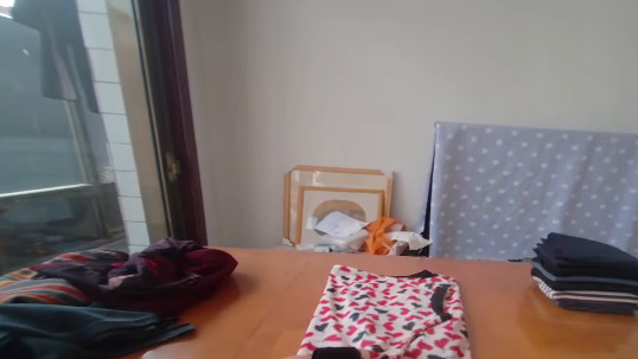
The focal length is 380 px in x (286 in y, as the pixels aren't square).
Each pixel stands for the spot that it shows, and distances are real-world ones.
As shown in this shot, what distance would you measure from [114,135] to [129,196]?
0.325 meters

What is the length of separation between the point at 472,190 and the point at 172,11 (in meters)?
1.311

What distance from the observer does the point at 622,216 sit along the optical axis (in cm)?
137.5

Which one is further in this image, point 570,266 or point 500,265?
point 500,265

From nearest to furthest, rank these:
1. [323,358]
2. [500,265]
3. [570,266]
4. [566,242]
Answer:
1. [323,358]
2. [570,266]
3. [566,242]
4. [500,265]

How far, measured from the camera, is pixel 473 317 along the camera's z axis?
0.623 m

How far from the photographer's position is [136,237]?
1803mm

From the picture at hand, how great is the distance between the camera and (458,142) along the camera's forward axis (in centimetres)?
143.7

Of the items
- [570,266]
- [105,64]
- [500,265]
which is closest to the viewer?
[570,266]

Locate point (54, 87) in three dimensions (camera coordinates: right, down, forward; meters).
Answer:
(-1.341, -0.591, 2.527)

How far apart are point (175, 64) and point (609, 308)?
1660mm

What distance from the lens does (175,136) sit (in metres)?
1.626

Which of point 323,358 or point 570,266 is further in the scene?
point 570,266

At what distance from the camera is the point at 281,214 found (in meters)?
1.940

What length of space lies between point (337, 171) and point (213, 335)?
4.219 feet

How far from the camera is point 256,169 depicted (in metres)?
1.938

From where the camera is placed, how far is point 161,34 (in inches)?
60.93

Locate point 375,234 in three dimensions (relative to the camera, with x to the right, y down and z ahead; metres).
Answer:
(0.234, 0.300, 1.528)

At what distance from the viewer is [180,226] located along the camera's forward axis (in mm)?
1714

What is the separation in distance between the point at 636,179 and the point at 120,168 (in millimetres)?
2094

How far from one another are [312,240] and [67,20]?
2179mm

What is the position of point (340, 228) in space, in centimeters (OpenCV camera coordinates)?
(9.8, 28.8, 165.7)

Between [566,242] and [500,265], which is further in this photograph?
[500,265]
